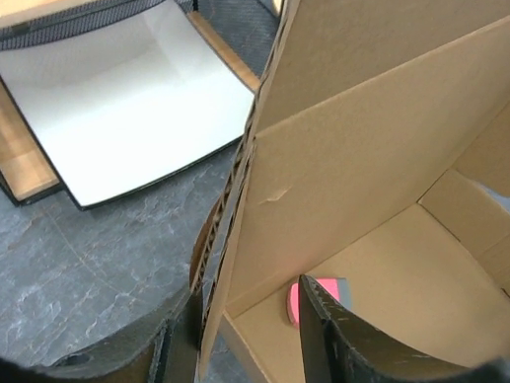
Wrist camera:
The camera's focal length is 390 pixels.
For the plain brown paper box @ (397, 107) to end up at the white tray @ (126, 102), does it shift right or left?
left
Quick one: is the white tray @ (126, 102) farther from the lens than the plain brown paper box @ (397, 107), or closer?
farther
